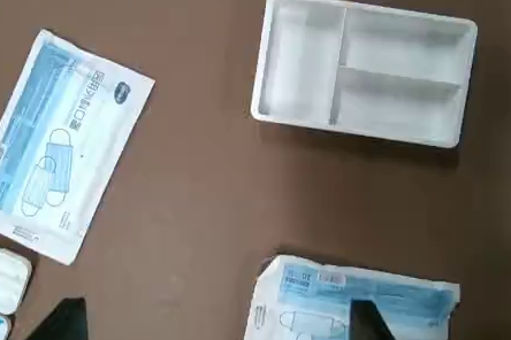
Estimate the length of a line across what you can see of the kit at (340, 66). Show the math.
Real span ≈ 23.7 cm
Endpoints: (259, 54), (468, 86)
Span in the image = √((468 − 259)² + (86 − 54)²) = 211 px
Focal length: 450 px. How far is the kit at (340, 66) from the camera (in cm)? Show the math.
Depth = focal length × real span ÷ span in the image = 450 × 23.7 ÷ 211 = 50.5 cm
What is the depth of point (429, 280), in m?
0.53
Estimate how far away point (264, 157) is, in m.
0.53
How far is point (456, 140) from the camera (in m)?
0.50
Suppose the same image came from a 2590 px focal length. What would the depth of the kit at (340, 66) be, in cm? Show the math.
Depth = focal length × real span ÷ span in the image = 2590 × 23.7 ÷ 211 = 290.9 cm
